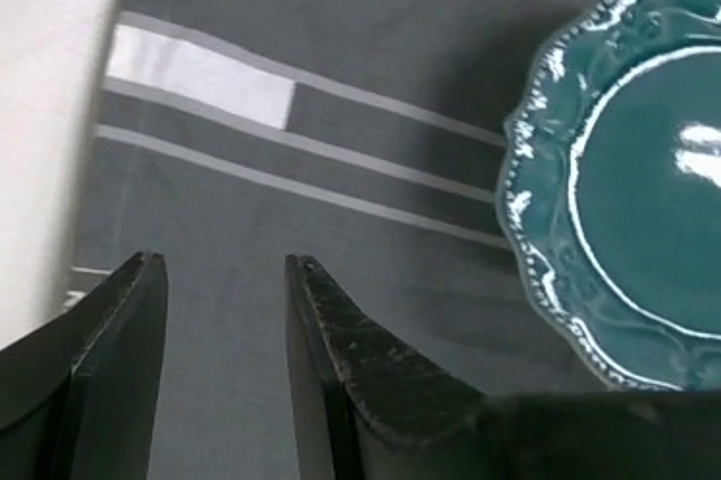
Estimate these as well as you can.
How far ahead along the tool axis is the plate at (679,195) from the TCP? Round it. Reply in plain English.
The gripper's remaining advance to be level with the plate is 5 inches.
Sideways, where's the plate compared to the fingertips? Round it. Reply in plain English.
The left/right displacement of the plate relative to the tool tip is 8 inches right.
